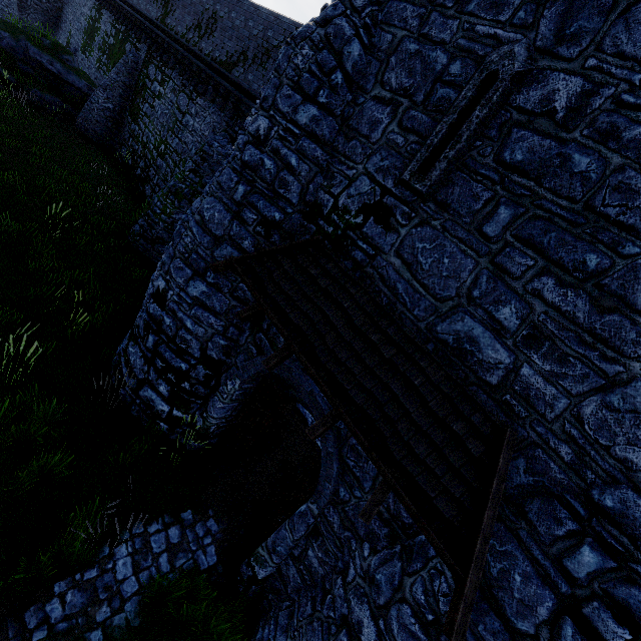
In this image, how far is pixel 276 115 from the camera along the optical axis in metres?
6.16

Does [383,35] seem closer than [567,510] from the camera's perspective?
No

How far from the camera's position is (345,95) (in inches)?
229

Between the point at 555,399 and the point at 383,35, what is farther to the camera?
the point at 383,35

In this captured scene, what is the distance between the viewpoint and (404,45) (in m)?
5.23

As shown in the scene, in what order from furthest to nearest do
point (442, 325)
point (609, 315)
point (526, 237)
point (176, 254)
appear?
1. point (176, 254)
2. point (442, 325)
3. point (526, 237)
4. point (609, 315)

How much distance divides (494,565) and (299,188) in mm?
6464

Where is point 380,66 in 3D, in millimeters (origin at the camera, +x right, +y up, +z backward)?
(1020, 4348, -5488)

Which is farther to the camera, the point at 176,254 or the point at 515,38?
the point at 176,254

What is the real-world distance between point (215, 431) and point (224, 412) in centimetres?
83

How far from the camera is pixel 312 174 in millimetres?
6176

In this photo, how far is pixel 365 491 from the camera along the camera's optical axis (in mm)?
5285

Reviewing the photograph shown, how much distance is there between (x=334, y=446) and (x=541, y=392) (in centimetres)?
328

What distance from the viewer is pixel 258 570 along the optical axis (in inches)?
253

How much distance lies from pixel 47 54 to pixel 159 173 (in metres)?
11.7

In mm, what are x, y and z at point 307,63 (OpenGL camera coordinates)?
(-229, 4703, -5867)

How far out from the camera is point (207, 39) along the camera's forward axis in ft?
45.5

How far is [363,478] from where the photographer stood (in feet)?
17.5

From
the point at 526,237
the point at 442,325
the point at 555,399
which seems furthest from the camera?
the point at 442,325

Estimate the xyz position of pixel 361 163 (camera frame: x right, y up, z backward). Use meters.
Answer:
(0.71, 2.75, -5.63)

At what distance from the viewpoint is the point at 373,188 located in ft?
17.9

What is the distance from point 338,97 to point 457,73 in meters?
2.08

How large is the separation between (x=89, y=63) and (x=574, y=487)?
37.8 m
